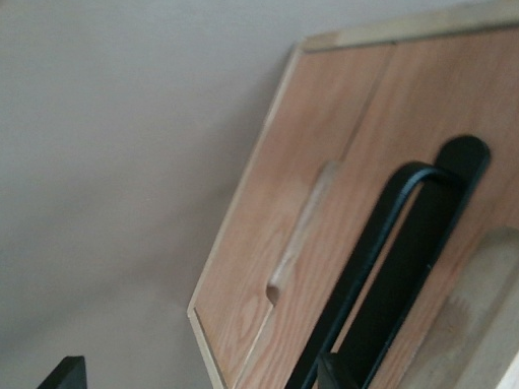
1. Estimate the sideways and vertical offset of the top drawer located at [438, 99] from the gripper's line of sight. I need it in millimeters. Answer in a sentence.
Centering the claw on the top drawer located at [438, 99] means moving it 130 mm to the right and 107 mm up.
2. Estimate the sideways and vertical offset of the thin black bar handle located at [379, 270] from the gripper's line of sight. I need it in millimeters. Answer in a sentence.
Centering the claw on the thin black bar handle located at [379, 270] means moving it 91 mm to the right and 17 mm up.
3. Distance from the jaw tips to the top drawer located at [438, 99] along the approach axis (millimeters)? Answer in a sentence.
The along-axis distance from the fingertips to the top drawer located at [438, 99] works out to 74 mm.
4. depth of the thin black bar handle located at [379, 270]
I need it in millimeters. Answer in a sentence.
The depth of the thin black bar handle located at [379, 270] is 205 mm.
